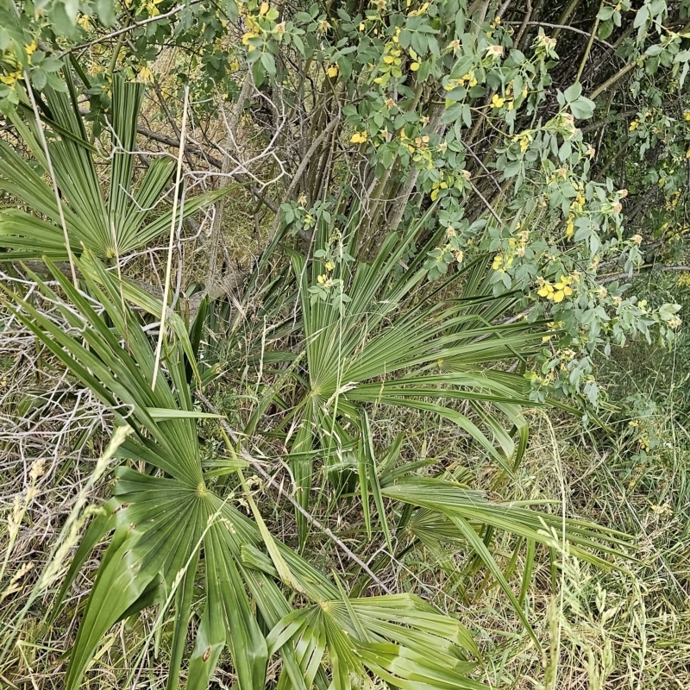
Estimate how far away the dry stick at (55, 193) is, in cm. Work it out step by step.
Edges: (26, 71), (77, 285)
Actual size ≈ 35.3 cm
Size in the image = sqrt((77 - 26)^2 + (285 - 71)^2) = 220 px
Focal length ≈ 550 px
Distance from the camera = focal length * actual size / size in the image = 550 * 35.3 / 220 = 88.2 cm
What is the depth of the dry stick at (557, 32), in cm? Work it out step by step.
Edges: (508, 24), (607, 42)
Actual size ≈ 26.4 cm
Size in the image = sqrt((607 - 508)^2 + (42 - 24)^2) = 101 px
Distance from the camera = focal length * actual size / size in the image = 550 * 26.4 / 101 = 143.8 cm
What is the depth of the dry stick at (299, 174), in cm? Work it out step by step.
Edges: (338, 114), (268, 238)
Actual size ≈ 42.9 cm
Size in the image = sqrt((338 - 268)^2 + (238 - 114)^2) = 142 px
Distance from the camera = focal length * actual size / size in the image = 550 * 42.9 / 142 = 166.2 cm
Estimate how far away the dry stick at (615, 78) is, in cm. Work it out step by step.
Edges: (589, 98), (635, 62)
Actual size ≈ 17.7 cm
Size in the image = sqrt((635 - 589)^2 + (98 - 62)^2) = 58 px
Distance from the camera = focal length * actual size / size in the image = 550 * 17.7 / 58 = 167.8 cm
